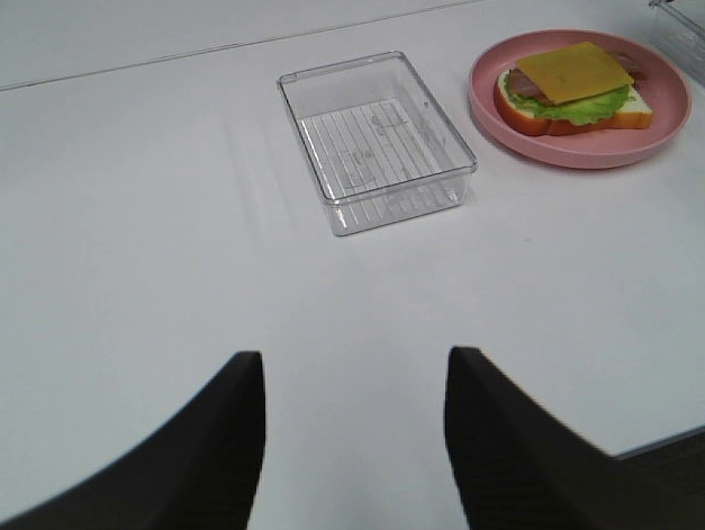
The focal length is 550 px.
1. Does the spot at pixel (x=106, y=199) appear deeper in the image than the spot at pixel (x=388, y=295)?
yep
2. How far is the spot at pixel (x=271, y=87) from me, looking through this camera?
approx. 62cm
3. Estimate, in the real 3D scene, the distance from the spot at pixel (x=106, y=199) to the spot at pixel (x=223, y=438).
approx. 48cm
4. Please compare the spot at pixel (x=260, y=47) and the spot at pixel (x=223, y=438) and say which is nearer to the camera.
the spot at pixel (x=223, y=438)
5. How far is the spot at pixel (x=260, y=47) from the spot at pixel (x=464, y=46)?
approx. 25cm
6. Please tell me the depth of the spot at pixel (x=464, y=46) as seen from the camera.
approx. 65cm
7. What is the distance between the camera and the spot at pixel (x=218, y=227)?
approx. 49cm
